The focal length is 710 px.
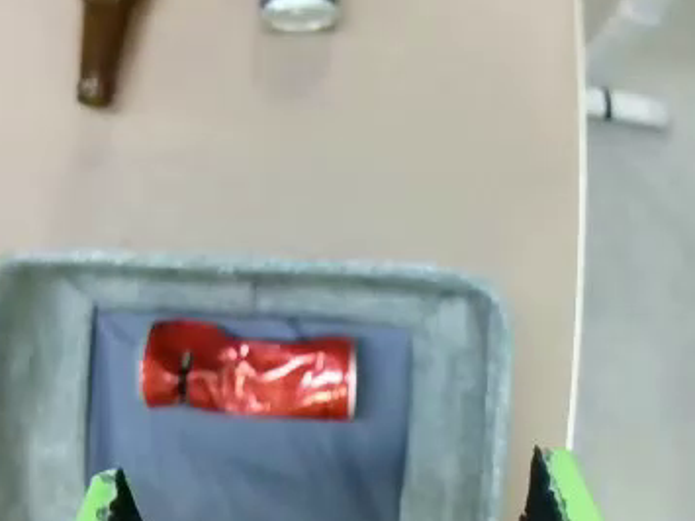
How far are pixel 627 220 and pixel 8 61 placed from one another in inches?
47.78

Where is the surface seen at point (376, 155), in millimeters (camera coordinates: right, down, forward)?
(19, -69, 467)

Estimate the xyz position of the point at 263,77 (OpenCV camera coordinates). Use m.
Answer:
(-0.056, -0.124, 0.472)

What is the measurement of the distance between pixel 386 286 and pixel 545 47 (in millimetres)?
219

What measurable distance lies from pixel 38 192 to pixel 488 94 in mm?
314

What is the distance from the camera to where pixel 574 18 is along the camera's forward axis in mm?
487

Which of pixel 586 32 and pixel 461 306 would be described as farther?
pixel 586 32

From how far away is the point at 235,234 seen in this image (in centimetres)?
45.7

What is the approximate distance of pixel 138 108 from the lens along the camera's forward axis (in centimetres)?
46.6

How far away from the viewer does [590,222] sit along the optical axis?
4.493 feet

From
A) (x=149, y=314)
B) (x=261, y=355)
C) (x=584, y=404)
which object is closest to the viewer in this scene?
(x=261, y=355)

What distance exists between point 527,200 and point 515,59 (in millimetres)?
101

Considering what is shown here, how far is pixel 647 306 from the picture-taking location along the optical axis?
4.432 feet

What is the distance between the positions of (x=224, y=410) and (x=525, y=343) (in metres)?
0.197

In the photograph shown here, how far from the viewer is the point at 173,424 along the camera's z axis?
432 millimetres

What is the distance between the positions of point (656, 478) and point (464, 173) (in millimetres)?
1108

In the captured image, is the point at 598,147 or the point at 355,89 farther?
the point at 598,147

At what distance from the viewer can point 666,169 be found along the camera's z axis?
1.390 meters

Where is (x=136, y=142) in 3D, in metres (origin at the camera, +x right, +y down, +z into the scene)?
(-0.141, -0.081, 0.463)

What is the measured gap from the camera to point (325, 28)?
478mm

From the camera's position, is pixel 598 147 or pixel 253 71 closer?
pixel 253 71

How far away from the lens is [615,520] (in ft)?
4.218

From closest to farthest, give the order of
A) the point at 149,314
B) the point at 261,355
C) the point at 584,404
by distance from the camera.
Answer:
the point at 261,355 < the point at 149,314 < the point at 584,404
